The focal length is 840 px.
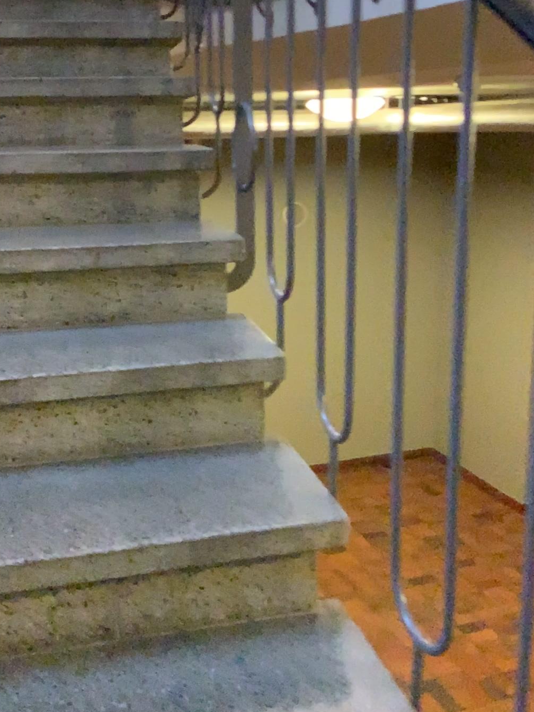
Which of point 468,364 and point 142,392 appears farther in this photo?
point 468,364

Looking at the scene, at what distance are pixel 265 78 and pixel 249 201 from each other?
83 centimetres

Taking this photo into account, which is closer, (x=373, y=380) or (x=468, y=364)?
(x=373, y=380)

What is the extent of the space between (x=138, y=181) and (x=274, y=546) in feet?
3.34

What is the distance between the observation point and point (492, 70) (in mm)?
2447

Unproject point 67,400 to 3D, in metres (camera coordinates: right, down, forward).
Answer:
(-0.34, 0.07, 1.41)

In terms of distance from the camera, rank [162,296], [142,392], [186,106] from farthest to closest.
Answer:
1. [186,106]
2. [162,296]
3. [142,392]

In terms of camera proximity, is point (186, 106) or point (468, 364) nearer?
point (468, 364)

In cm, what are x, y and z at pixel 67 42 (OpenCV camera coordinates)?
(-57, -89, 235)

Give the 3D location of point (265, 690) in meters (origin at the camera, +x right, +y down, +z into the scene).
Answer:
(0.00, 0.44, 1.13)

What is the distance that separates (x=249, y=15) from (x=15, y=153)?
609mm

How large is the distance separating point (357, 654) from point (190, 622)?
0.80ft

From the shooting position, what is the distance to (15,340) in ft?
5.15

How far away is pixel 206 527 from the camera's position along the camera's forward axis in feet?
3.96

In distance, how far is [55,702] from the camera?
1108 mm

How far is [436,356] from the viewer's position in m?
1.16

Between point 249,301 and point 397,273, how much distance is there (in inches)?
28.7

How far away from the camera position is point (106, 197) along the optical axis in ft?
6.31

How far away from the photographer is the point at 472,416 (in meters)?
1.53

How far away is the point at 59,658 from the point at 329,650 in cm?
38

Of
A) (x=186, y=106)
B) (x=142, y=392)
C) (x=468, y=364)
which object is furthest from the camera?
(x=186, y=106)

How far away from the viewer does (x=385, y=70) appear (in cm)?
251

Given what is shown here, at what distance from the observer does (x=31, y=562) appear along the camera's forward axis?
114cm
